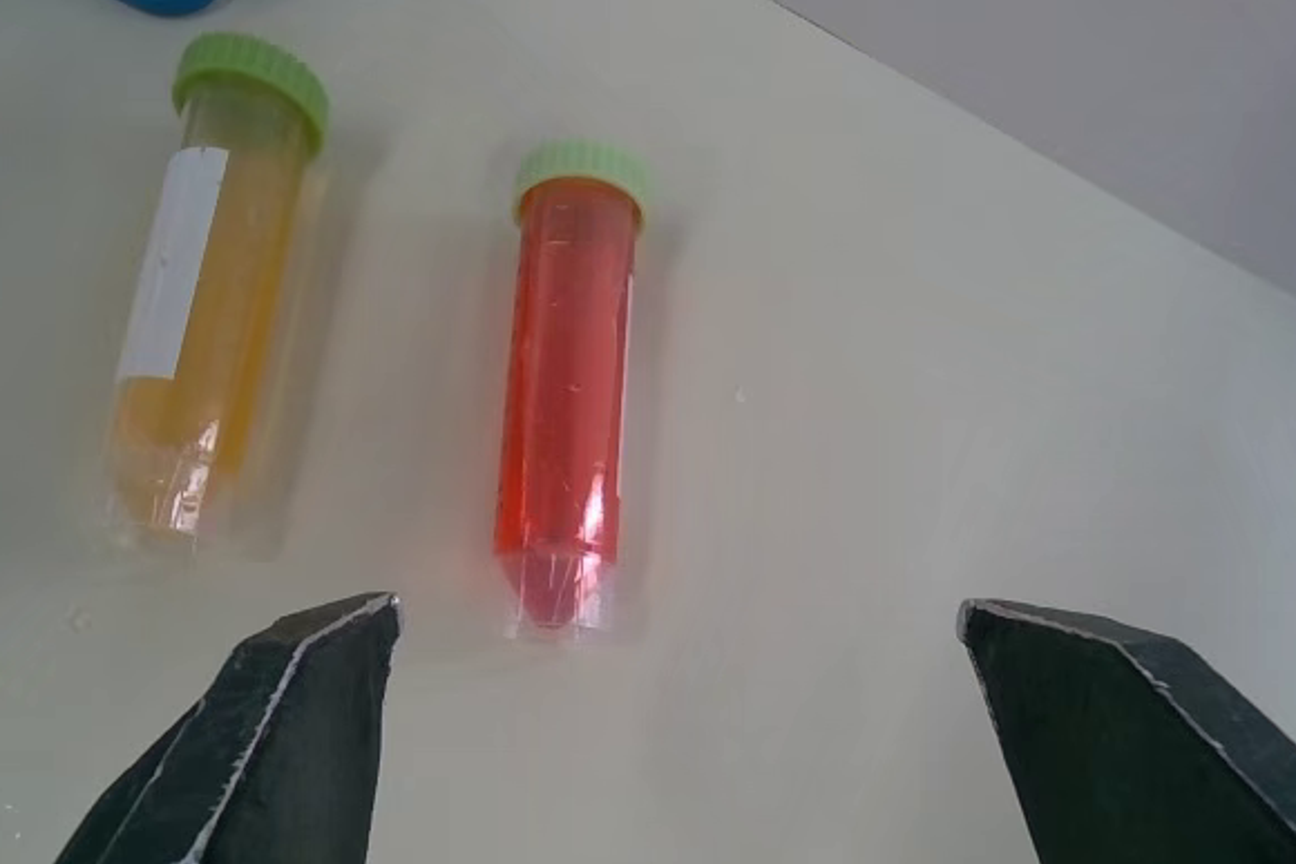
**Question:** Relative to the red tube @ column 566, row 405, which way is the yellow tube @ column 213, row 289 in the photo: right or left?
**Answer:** left

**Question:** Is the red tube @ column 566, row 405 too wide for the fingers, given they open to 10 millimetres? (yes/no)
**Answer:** yes

